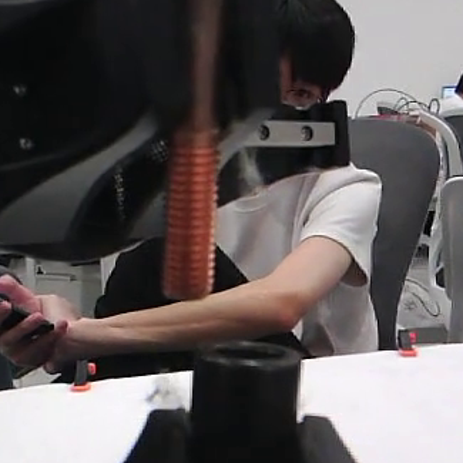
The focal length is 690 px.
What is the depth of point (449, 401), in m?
0.616
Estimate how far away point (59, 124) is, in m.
0.128
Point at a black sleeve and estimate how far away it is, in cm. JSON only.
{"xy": [244, 396], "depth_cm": 10.3}
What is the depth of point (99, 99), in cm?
12.6
